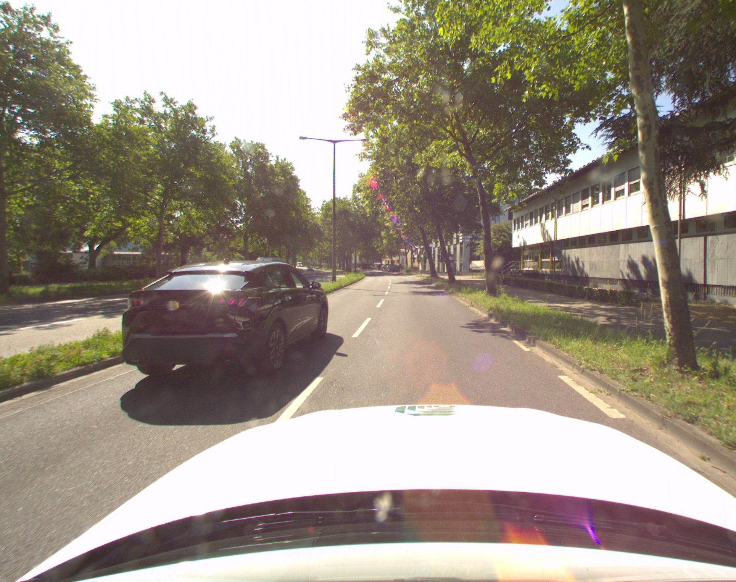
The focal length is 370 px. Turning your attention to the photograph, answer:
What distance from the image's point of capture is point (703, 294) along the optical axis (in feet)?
49.2

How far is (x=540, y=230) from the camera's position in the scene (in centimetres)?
3432

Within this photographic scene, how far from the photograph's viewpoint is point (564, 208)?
28632mm

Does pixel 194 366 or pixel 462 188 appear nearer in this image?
pixel 194 366

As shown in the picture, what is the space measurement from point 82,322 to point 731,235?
2331 centimetres

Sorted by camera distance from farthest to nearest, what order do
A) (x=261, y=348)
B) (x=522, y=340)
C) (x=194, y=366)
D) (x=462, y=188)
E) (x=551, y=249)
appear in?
(x=551, y=249), (x=462, y=188), (x=522, y=340), (x=261, y=348), (x=194, y=366)

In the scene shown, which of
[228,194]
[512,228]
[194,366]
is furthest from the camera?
[512,228]

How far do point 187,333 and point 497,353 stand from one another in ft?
15.8

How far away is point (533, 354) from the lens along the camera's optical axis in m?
6.28

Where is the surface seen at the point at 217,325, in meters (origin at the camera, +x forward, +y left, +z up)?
(4.43, 1.62, -0.36)

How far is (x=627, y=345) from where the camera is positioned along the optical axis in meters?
5.73

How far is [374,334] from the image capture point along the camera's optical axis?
28.5ft

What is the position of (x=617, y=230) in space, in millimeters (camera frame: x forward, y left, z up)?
(20959, -15650, 3702)

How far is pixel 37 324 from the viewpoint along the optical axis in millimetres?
11619

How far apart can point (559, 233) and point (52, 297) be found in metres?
33.3

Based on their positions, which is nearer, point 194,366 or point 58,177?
point 194,366

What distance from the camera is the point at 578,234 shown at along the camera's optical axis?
26104mm

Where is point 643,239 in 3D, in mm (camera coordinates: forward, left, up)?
(19277, -16030, 2886)

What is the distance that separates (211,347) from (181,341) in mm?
371

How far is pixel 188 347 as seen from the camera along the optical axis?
4.44m

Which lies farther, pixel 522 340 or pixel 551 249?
pixel 551 249

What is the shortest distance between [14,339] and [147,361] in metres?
6.99

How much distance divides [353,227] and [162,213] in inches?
1575
